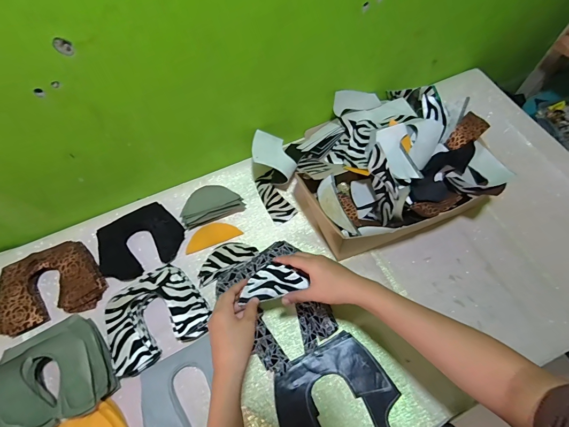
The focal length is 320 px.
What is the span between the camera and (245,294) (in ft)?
1.559

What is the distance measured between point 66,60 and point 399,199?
535mm

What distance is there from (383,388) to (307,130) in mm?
535

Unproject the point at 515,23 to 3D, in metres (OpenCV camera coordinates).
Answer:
(0.579, -0.475, 0.794)

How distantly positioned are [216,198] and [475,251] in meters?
0.511

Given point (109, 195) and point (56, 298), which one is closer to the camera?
point (56, 298)

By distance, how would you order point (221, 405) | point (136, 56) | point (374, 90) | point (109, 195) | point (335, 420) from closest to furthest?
point (221, 405)
point (136, 56)
point (335, 420)
point (109, 195)
point (374, 90)

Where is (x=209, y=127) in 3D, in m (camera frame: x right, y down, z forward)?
(-0.139, -0.159, 0.588)

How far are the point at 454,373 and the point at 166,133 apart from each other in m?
0.555

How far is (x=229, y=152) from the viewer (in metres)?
0.662

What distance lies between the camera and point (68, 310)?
0.567 m

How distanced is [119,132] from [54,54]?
0.142 meters

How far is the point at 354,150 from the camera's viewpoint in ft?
2.051

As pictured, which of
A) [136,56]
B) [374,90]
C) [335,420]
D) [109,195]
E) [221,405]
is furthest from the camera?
[374,90]

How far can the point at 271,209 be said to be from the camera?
65.9 cm

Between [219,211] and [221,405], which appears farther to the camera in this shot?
[219,211]

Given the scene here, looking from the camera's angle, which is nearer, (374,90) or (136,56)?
(136,56)

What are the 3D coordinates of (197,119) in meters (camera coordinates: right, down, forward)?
(-0.155, -0.168, 0.564)

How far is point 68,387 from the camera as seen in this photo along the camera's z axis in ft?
1.545

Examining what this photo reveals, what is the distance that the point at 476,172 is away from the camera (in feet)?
1.891

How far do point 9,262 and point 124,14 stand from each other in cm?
48.9

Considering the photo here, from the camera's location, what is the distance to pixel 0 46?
0.373 metres

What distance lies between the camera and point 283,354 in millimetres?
528
